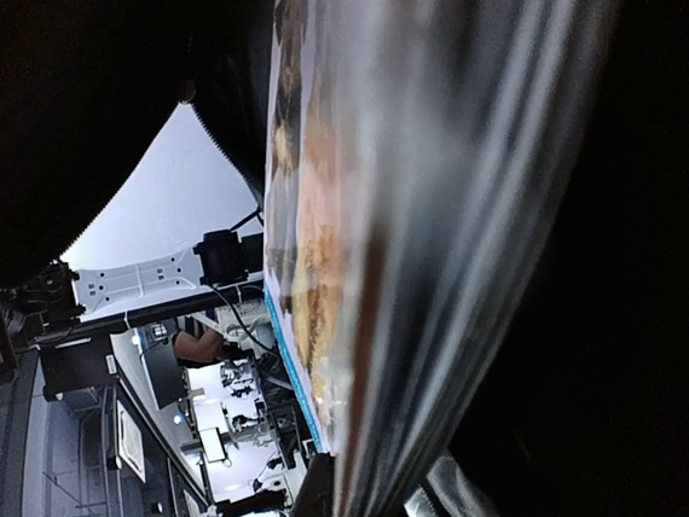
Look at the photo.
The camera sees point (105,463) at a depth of 387.3 centimetres.
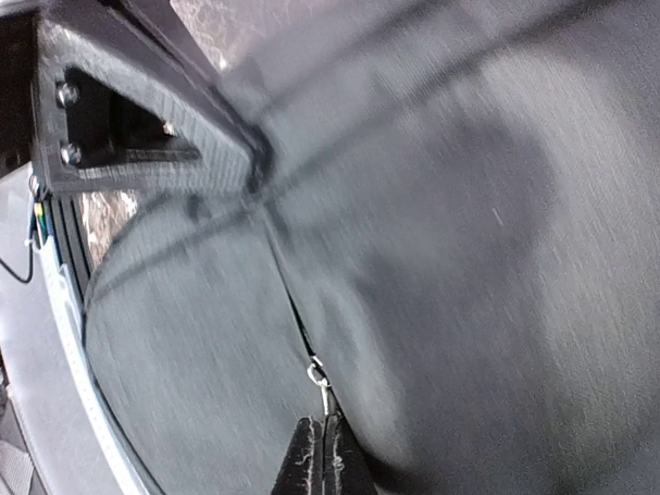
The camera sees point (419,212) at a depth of 8.2 centimetres.
